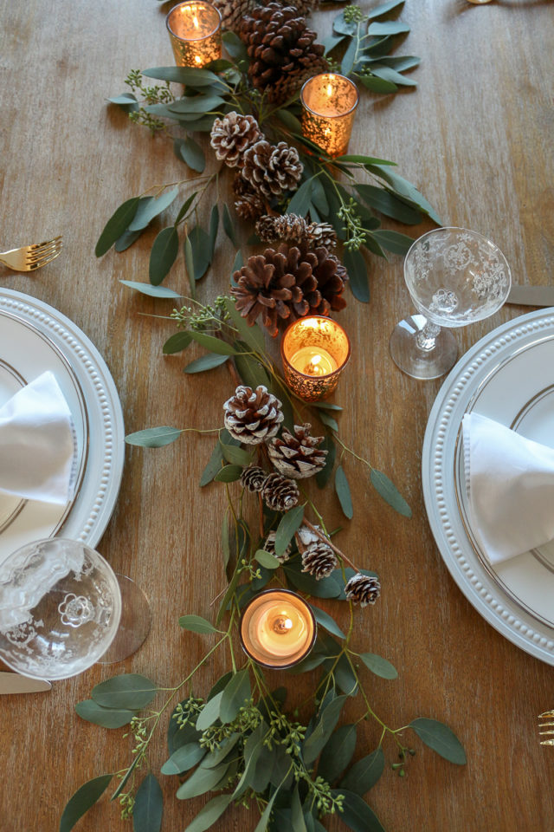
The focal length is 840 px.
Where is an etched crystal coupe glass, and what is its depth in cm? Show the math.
Location: (447, 296)
Endpoints: (409, 374), (476, 232)
Apparent size = sqrt((476 - 409)^2 + (374 - 232)^2) = 157 px
Actual size: about 14.0 cm
Distance from the camera = focal length * actual size / apparent size = 840 * 14.0 / 157 = 74.9 cm
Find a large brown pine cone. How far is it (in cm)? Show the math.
Location: (289, 285)
Endpoints: (231, 294), (346, 276)
Apparent size = sqrt((346 - 231)^2 + (294 - 276)^2) = 116 px
Actual size: about 9.7 cm
Distance from the camera = focal length * actual size / apparent size = 840 * 9.7 / 116 = 70.2 cm
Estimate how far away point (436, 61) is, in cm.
87.5
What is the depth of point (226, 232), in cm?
80.2
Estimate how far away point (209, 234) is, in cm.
80.3
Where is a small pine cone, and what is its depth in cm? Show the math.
Location: (272, 168)
Endpoints: (244, 153), (299, 182)
Apparent size = sqrt((299 - 244)^2 + (182 - 153)^2) = 62 px
Actual size: about 5.6 cm
Distance from the camera = focal length * actual size / apparent size = 840 * 5.6 / 62 = 75.9 cm
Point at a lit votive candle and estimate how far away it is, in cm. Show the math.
Location: (314, 356)
Endpoints: (308, 400), (319, 315)
Apparent size = sqrt((319 - 308)^2 + (400 - 315)^2) = 86 px
Actual size: about 7.4 cm
Distance from the camera = focal length * actual size / apparent size = 840 * 7.4 / 86 = 72.3 cm
